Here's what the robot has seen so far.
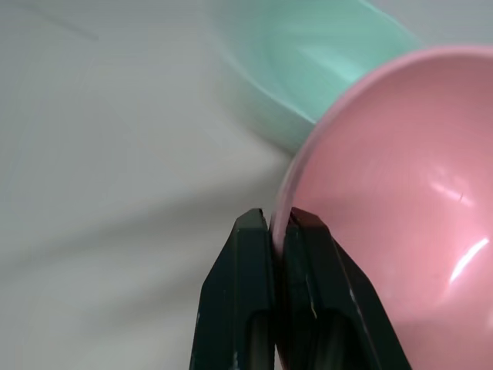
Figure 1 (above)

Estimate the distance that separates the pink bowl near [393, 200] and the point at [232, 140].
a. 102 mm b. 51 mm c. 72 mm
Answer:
a.
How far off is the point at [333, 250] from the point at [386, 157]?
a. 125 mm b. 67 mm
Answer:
b.
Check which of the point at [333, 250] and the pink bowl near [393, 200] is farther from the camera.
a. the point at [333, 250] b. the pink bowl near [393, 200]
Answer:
b.
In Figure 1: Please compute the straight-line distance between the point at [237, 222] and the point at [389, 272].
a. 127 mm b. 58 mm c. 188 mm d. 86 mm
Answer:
d.
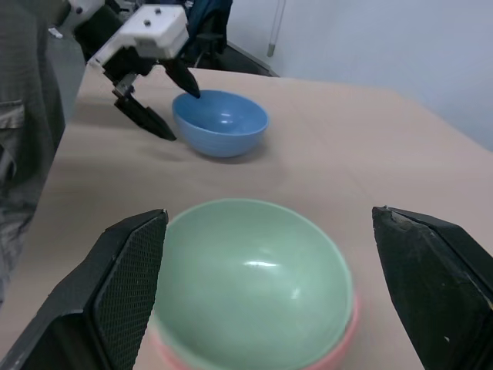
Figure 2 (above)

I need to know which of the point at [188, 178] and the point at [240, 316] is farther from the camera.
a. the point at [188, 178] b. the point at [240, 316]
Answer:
a.
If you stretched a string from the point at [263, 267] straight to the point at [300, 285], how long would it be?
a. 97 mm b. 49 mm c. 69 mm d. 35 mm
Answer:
d.
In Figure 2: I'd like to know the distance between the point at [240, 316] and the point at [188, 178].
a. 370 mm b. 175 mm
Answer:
b.
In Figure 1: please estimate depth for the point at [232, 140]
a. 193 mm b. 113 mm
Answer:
a.
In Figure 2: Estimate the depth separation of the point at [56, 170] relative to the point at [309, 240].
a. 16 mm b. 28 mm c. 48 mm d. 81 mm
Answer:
d.
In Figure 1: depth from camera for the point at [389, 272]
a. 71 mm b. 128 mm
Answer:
b.
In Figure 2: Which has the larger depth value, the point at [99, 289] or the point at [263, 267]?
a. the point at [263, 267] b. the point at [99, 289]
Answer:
a.
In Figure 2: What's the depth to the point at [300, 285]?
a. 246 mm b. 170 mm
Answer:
a.
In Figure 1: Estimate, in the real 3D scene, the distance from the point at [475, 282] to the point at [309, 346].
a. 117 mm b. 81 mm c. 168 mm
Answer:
a.
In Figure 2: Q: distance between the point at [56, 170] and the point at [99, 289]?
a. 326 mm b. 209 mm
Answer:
a.
